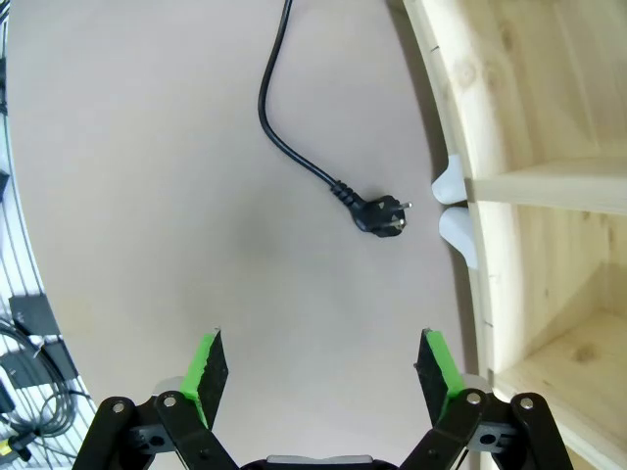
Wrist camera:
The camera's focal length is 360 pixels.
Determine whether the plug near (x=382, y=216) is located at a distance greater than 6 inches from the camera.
Yes
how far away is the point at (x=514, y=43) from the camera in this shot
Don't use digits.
Ten inches
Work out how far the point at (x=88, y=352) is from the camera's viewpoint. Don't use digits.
Eleven inches
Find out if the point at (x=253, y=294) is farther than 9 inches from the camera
Yes
